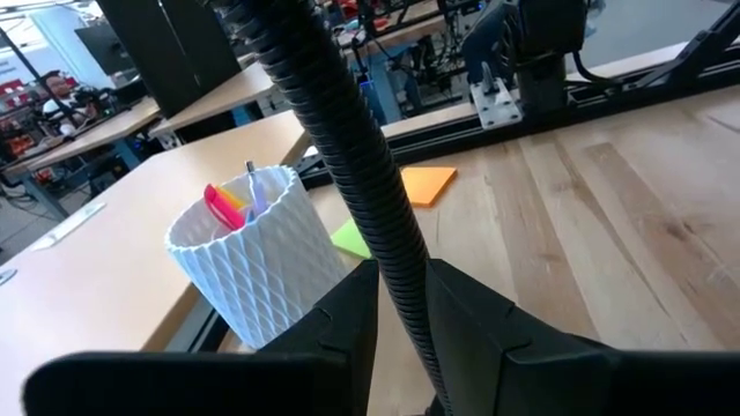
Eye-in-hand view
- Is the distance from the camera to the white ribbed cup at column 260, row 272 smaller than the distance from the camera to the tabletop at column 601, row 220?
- Yes.
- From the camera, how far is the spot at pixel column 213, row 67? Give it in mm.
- 2490mm.
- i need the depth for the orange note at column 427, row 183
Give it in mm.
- 459mm.
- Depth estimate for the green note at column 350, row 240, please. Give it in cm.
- 41.4cm.
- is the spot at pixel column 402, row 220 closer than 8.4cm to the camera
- No.
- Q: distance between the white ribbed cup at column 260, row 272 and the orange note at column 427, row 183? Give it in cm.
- 24.9cm.
